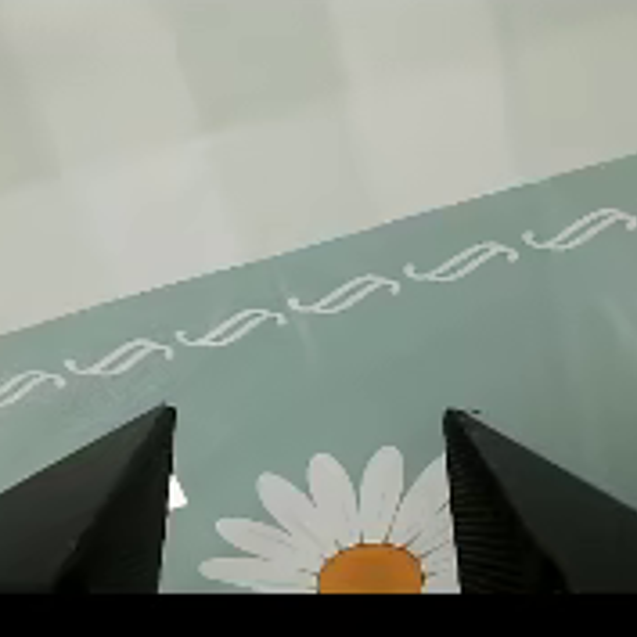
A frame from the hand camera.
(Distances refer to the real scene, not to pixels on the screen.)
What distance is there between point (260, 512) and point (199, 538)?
About 2.3 cm apart.

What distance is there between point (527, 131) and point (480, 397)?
About 8.6 cm apart.

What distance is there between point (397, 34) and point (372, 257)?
About 6.3 cm apart.

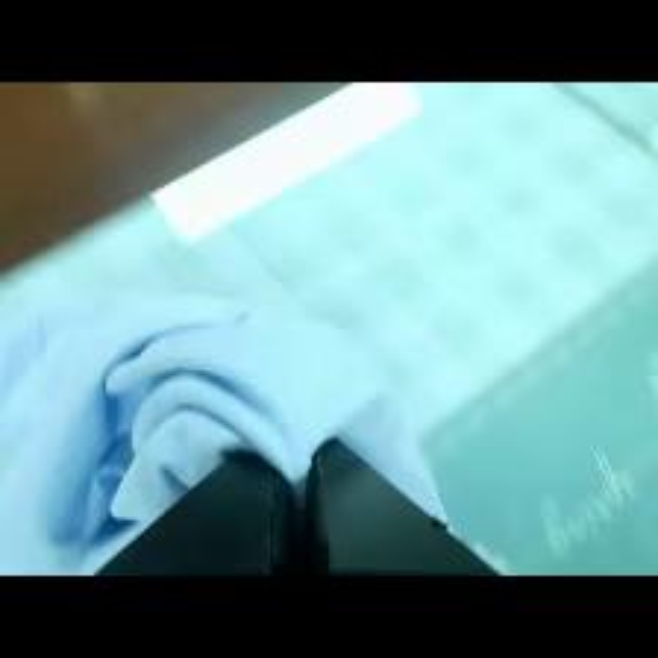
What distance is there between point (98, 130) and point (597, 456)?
About 60.3 cm apart.

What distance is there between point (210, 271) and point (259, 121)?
About 20.2 cm apart.

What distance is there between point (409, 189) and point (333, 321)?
About 18.1 cm apart.

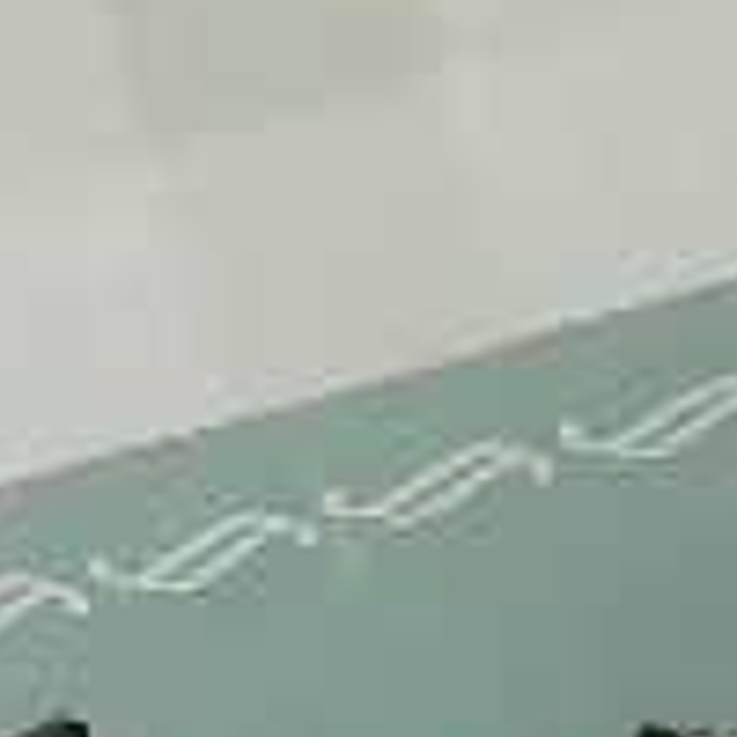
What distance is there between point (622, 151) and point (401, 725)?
About 9.4 cm apart.

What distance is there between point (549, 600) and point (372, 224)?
About 6.4 cm apart.

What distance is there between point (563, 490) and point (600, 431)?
About 1.0 cm apart.

